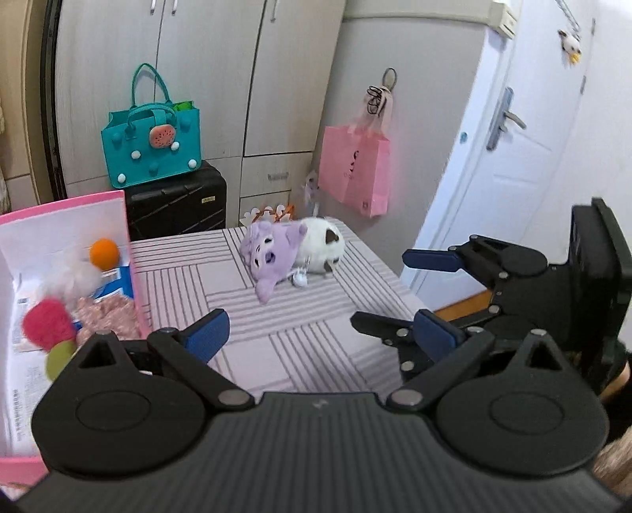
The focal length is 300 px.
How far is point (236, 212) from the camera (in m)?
1.254
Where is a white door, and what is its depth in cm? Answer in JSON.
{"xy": [505, 158], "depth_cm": 86.9}
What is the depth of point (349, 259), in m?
0.466
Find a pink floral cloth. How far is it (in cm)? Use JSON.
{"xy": [109, 315], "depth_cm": 22.0}
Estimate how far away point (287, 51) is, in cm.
93.4
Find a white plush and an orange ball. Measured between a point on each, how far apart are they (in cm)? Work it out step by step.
White plush: pixel (321, 244), depth ≈ 37.9 cm
Orange ball: pixel (104, 255), depth ≈ 28.7 cm
Difference in the image plane ≈ 26.3 cm
Depth difference = 37.9 - 28.7 = 9.2 cm
Distance = √(difference in the image plane² + depth difference²) = √(26.3² + 9.2²) = 27.9 cm
